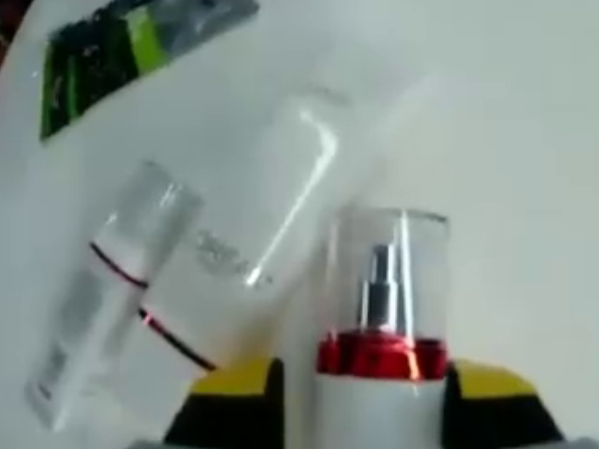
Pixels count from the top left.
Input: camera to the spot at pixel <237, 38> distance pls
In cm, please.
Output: Approximately 18.3 cm.
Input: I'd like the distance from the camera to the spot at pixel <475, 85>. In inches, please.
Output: Approximately 6.0 in.
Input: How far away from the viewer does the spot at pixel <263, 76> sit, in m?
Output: Approximately 0.171 m.
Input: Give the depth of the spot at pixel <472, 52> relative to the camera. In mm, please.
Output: Approximately 159 mm.
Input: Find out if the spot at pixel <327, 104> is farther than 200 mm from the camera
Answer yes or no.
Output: No.
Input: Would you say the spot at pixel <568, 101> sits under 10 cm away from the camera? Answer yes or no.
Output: No.
